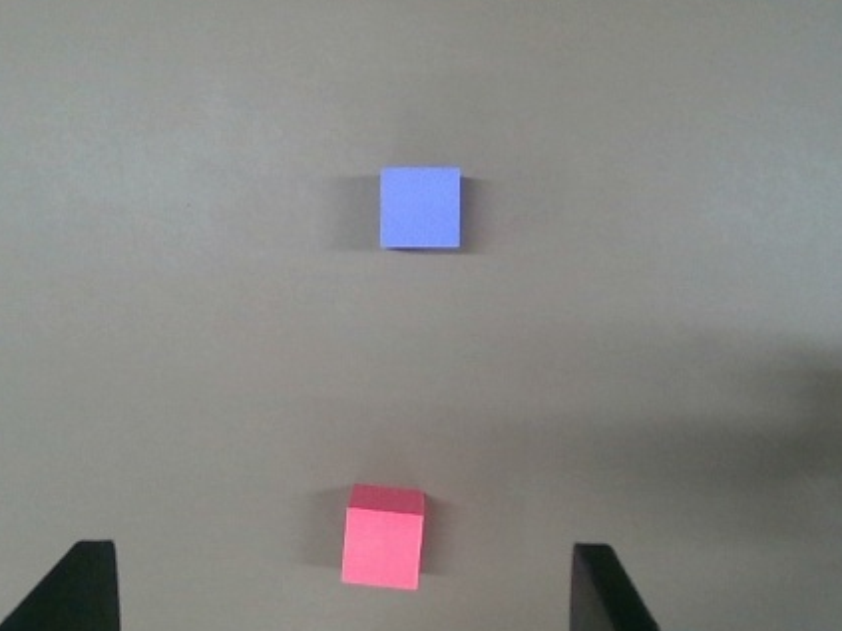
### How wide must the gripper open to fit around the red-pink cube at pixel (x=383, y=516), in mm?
about 60 mm

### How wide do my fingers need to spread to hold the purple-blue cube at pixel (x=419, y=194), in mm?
about 59 mm

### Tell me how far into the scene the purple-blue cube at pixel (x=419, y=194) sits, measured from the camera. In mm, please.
about 586 mm

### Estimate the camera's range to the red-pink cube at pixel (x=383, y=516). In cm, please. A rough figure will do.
about 61 cm

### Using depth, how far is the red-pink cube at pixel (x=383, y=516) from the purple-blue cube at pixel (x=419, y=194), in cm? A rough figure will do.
about 25 cm

